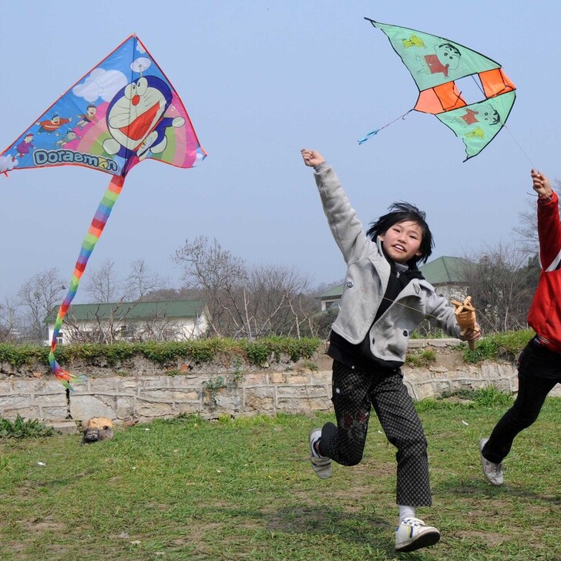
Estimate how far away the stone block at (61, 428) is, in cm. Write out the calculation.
Endpoints: (47, 424), (76, 424)
Real size ~ 34.0 cm
Size in the image = 76 - 47 = 29 px
Focal length ~ 760 px
Distance from the camera = focal length * real size / size in the image = 760 * 34.0 / 29 = 891.0 cm
